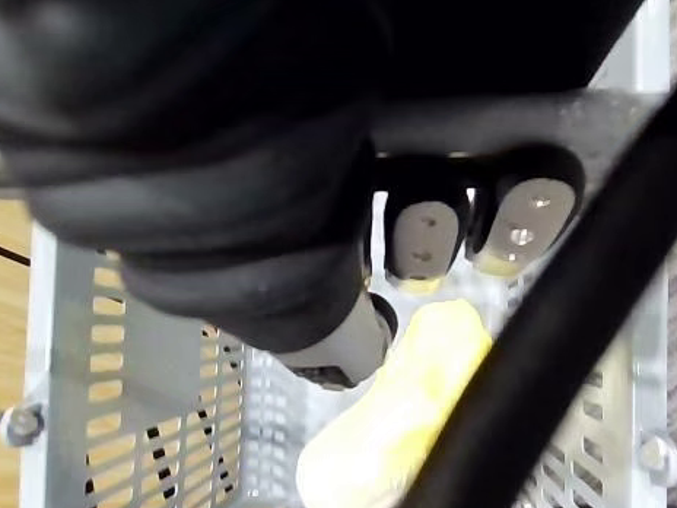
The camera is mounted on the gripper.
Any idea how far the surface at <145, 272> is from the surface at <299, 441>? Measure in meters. 0.339 meters
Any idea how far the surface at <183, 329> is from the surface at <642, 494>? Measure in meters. 0.254 meters
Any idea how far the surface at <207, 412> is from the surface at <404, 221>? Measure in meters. 0.280 meters
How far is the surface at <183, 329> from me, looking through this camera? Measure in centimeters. 28.6 centimeters
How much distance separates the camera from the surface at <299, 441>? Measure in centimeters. 36.5 centimeters
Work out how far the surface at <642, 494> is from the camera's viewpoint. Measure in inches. 5.5 inches
